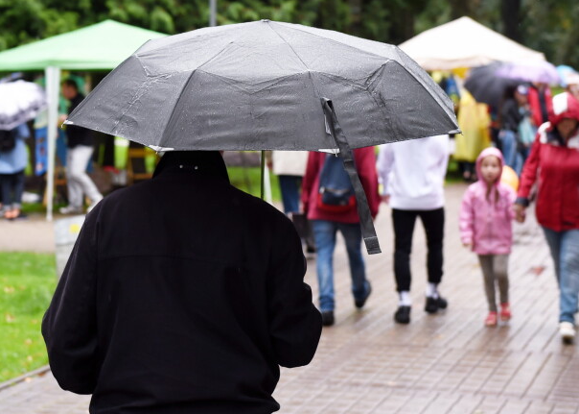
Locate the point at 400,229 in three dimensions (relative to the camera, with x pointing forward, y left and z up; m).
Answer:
(9.14, -0.89, -0.18)

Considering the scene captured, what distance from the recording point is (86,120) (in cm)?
329

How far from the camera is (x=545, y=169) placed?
8.35 meters

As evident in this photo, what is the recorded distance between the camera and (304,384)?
23.9 feet

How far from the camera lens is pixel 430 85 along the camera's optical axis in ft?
12.1

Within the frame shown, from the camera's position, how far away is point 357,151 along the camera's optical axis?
870cm

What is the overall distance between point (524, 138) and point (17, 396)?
13441 millimetres

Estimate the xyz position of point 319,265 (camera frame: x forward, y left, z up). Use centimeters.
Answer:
(913, -24, -47)

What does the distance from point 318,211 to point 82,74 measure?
503 inches

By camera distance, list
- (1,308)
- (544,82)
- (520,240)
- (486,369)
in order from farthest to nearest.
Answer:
(544,82)
(520,240)
(1,308)
(486,369)

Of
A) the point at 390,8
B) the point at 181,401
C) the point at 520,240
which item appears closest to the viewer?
the point at 181,401

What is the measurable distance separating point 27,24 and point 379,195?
15650 mm

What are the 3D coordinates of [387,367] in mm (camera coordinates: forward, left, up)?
(7696, -664, -1082)

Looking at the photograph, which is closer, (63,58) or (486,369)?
(486,369)

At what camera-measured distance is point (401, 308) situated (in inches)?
362

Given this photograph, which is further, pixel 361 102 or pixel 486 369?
pixel 486 369

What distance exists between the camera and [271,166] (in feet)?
42.4

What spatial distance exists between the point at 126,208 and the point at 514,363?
16.9ft

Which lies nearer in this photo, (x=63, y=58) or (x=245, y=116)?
(x=245, y=116)

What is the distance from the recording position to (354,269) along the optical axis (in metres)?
9.35

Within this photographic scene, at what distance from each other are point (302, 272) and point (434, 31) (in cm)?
1738

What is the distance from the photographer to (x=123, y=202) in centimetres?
315

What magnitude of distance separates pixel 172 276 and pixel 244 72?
0.61m
